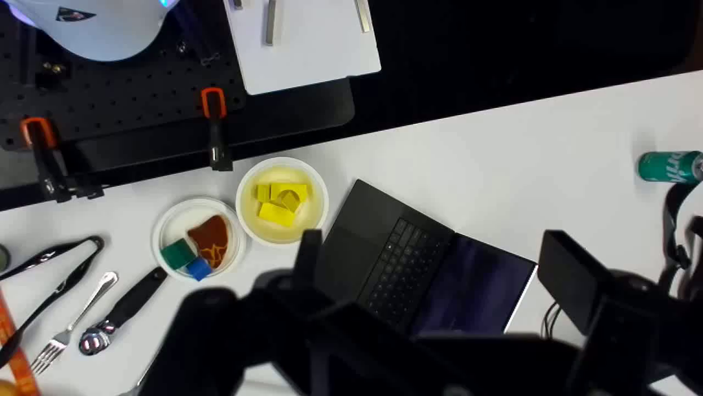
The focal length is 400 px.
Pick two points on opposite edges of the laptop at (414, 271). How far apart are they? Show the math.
Actual size ≈ 34.6 cm
Edge pixels: (329, 231), (511, 317)
Apparent size = √((511 − 329)² + (317 − 231)²) = 201 px
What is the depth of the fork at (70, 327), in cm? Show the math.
Actual size ≈ 20.5 cm
Edge pixels: (34, 372), (115, 273)
Apparent size = √((115 − 34)² + (372 − 273)²) = 128 px
Depth = focal length × actual size / apparent size = 400 × 20.5 / 128 = 64.1 cm
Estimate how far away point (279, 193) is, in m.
0.711
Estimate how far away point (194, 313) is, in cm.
10.1
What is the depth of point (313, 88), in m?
0.733
